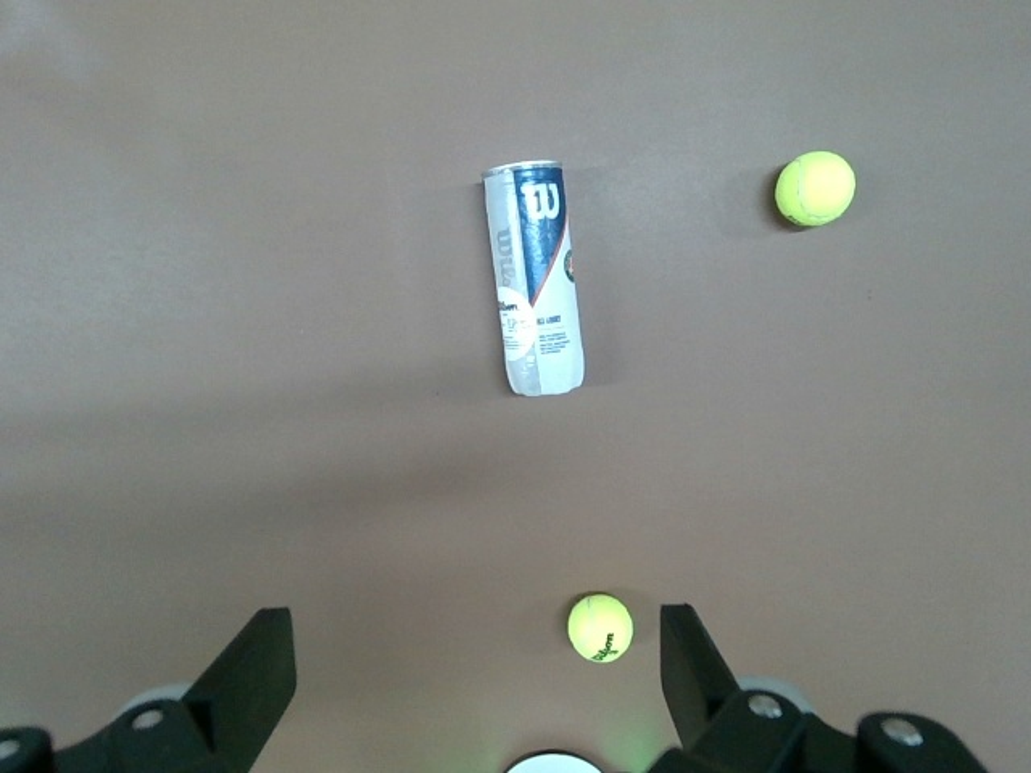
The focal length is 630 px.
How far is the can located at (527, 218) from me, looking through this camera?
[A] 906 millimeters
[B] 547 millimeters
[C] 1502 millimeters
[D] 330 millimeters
B
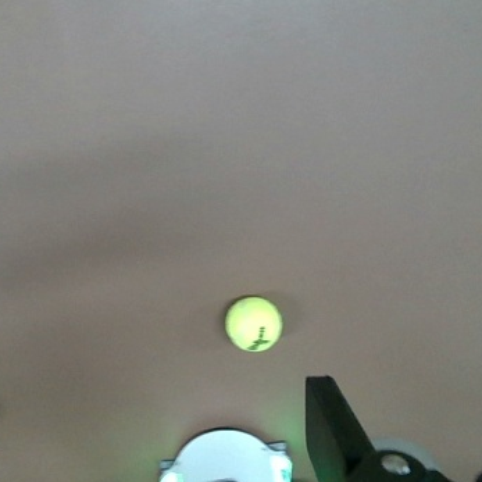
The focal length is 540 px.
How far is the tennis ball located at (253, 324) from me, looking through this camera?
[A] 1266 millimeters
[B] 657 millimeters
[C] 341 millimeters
B
